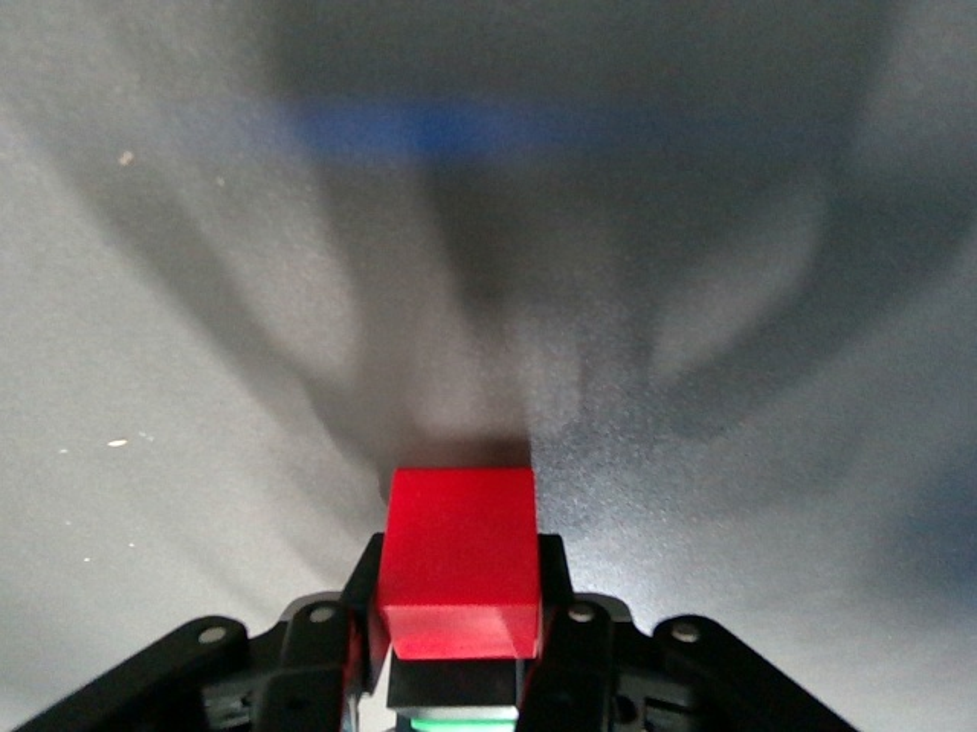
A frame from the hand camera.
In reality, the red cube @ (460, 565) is 3 centimeters wide.
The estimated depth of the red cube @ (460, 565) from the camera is 13 centimeters.
